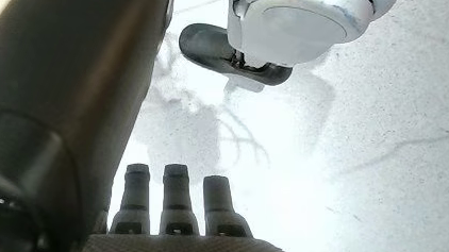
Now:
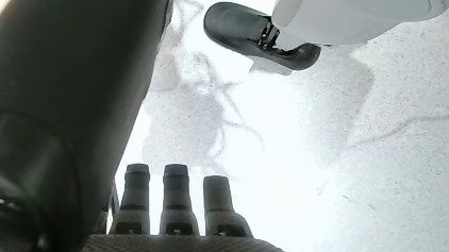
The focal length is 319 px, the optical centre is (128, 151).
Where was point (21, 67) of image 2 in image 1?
on the gripper
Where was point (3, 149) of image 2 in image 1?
on the gripper
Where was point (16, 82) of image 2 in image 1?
on the gripper
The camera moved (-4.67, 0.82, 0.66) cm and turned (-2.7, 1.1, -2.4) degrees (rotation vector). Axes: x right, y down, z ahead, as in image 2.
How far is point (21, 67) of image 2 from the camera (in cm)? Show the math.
Same point in image 1: it moves with the camera, so can't triangulate
Estimated depth ≈ 5.1 cm
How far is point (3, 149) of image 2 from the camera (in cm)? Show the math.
Same point in image 1: it moves with the camera, so can't triangulate
Estimated depth ≈ 4.7 cm
